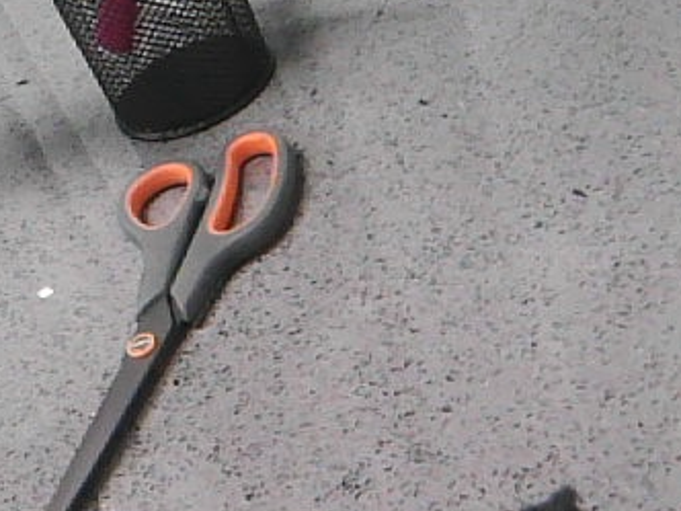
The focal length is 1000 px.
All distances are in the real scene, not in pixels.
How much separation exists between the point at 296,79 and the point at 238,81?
2.7cm

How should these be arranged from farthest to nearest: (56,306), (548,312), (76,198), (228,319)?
(76,198) → (56,306) → (228,319) → (548,312)

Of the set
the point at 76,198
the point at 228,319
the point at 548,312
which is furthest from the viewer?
the point at 76,198

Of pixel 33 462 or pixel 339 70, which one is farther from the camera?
pixel 339 70

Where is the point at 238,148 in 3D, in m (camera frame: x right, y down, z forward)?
(-0.043, -0.045, 0.425)

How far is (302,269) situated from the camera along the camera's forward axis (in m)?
0.37

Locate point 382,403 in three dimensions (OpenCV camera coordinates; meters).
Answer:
(0.013, 0.046, 0.309)

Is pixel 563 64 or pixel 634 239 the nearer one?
pixel 634 239

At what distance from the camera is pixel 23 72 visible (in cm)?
57.1

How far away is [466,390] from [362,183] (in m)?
0.12

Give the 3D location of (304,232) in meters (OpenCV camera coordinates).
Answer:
(-0.014, -0.009, 0.386)

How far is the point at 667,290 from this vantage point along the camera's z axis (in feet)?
1.01

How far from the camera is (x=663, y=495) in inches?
10.11

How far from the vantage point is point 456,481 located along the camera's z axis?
27.9cm

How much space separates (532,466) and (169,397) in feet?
0.43

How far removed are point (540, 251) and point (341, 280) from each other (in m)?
0.07

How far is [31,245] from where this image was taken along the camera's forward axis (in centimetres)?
44.0

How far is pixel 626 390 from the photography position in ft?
0.93

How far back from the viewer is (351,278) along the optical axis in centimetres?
35.8

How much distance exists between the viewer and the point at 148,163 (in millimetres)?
460

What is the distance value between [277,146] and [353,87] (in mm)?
58

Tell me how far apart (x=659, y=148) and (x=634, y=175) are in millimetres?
15

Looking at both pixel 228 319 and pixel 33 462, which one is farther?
pixel 228 319
